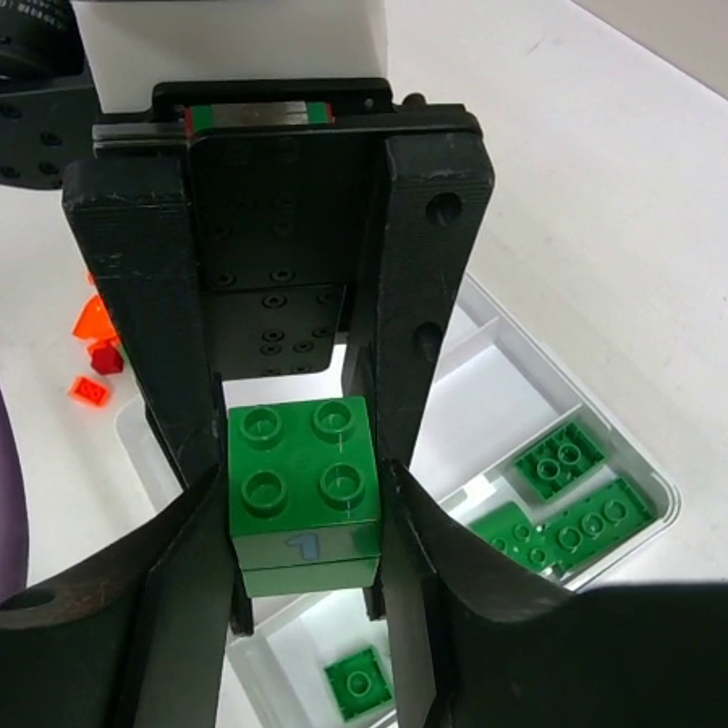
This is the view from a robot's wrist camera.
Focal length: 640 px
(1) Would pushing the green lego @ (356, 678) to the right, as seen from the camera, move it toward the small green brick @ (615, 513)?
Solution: yes
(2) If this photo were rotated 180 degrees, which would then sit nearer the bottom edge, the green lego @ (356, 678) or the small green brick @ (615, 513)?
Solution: the small green brick
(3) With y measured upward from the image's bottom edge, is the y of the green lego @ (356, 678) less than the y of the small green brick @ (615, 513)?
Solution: yes
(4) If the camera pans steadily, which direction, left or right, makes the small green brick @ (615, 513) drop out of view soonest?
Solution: left
